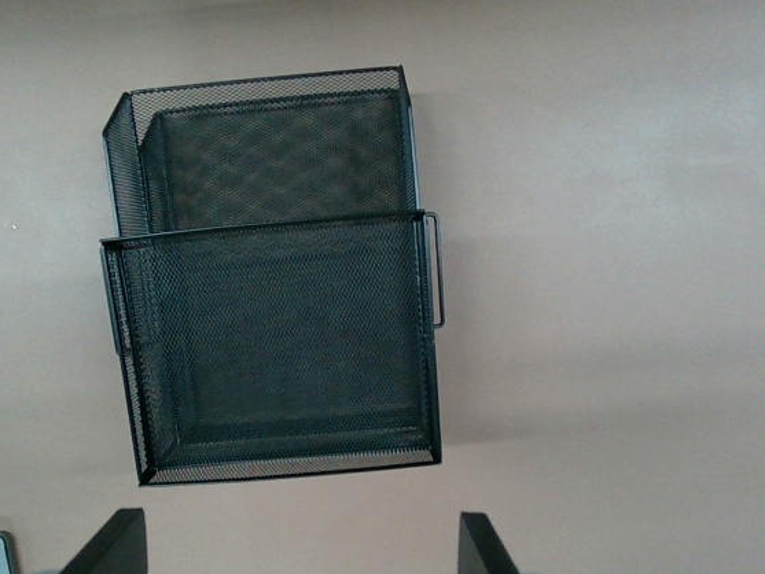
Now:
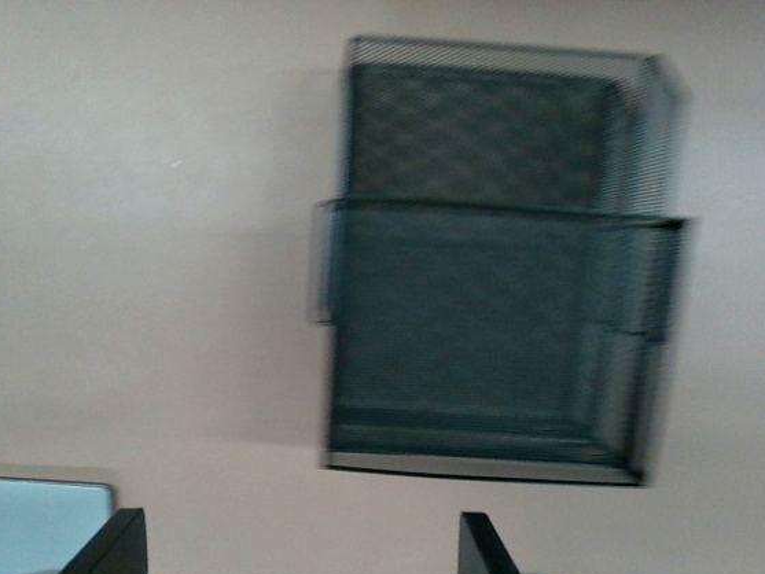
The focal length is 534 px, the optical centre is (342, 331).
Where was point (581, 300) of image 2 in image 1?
[406, 294]
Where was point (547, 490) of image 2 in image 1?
[414, 480]
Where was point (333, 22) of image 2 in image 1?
[134, 77]
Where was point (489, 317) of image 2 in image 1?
[323, 324]
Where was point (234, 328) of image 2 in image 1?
[93, 368]
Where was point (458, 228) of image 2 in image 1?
[278, 245]
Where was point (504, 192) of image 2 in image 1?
[317, 206]
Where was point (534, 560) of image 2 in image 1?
[416, 550]
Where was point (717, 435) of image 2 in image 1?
[566, 405]
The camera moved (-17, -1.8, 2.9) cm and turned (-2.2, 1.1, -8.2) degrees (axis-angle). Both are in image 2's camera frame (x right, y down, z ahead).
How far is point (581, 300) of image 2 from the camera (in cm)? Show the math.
In image 1: (406, 294)
Lens distortion: small
Corrected for the turn = (406, 294) rotated by (2.2, -1.1, 8.2) degrees = (402, 282)
Parallax in x = 402 - 581 = -179 px
Pixels from centre = 402 - 342 = 60 px
Depth = (focal length * move right - pixels from centre * move ahead) / parallax = (534 * (-17) - 60 * 2.9) / (-179) = (-9078 - 174) / (-179) = -9252 / (-179) = 51.7 cm
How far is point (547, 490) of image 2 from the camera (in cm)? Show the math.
In image 1: (414, 480)
Lens distortion: small
Corrected for the turn = (414, 480) rotated by (2.2, -1.1, 8.2) degrees = (383, 466)
Parallax in x = 383 - 547 = -164 px
Pixels from centre = 383 - 342 = 41 px
Depth = (focal length * move right - pixels from centre * move ahead) / parallax = (534 * (-17) - 41 * 2.9) / (-164) = (-9078 - 118.9) / (-164) = -9196.9 / (-164) = 56.1 cm
